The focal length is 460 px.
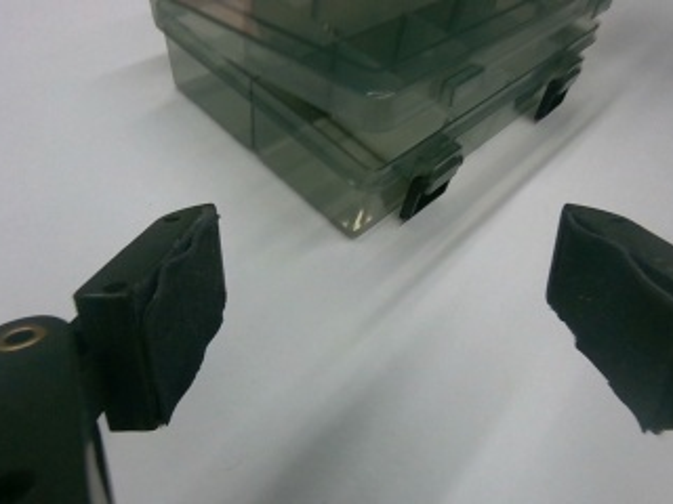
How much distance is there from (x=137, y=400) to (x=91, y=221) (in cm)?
12.5

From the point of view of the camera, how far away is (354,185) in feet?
0.55

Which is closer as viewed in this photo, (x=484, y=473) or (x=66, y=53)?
(x=484, y=473)

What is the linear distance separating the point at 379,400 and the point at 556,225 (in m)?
0.12

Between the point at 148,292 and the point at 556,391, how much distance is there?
0.477ft

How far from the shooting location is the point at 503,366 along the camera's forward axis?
0.16m

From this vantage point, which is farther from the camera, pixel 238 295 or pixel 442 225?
pixel 442 225

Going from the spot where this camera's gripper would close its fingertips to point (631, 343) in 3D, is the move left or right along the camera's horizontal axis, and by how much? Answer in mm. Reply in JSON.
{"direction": "right", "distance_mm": 40}

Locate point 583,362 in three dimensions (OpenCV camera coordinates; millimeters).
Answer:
(94, 42, 168)

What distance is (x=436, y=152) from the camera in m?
0.19

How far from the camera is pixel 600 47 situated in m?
0.33

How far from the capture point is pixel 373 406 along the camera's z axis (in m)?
0.15

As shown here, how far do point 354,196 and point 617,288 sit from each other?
0.351ft

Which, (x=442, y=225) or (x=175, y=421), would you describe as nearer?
(x=175, y=421)

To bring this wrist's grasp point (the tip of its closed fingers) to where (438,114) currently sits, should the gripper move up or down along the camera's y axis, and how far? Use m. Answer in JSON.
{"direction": "up", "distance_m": 0.051}

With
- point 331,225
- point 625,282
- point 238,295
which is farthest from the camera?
point 331,225

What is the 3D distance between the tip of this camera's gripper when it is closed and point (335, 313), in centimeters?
6.7

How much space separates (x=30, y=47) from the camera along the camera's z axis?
234mm

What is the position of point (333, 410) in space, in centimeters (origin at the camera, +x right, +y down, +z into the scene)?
(-0.1, 5.1, 14.7)

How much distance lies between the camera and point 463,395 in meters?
0.15

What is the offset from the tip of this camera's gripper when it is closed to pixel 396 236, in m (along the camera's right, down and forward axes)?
(0.016, -0.002, 0.086)

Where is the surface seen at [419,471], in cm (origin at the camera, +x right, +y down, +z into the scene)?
(2.6, 6.8, 13.9)

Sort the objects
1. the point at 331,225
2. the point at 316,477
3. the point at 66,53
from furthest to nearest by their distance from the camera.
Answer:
the point at 66,53 → the point at 331,225 → the point at 316,477

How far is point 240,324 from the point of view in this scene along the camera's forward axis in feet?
0.53

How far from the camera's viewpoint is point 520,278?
0.19m

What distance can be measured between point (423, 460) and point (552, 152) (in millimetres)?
180

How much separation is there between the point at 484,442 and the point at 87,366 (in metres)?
0.12
